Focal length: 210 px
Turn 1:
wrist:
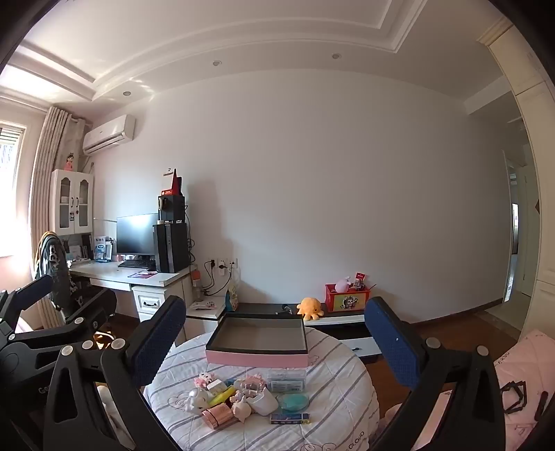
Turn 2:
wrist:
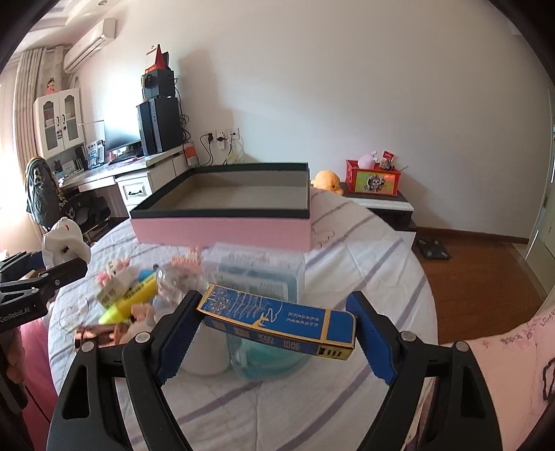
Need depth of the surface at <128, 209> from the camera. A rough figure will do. It's roughly 1.2 m from the lens.
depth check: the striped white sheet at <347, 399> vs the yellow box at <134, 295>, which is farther It would be the yellow box.
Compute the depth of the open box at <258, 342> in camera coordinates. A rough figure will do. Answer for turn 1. It's roughly 0.6 m from the lens.
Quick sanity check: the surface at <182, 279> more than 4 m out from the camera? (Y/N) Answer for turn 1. N
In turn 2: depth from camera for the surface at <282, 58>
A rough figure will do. 1.0 m or so.
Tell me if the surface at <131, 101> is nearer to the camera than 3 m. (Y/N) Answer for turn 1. Y
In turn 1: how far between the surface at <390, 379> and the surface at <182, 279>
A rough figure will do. Estimated: 1.7 m.
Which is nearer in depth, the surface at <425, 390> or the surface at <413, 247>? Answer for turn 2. That would be the surface at <425, 390>.
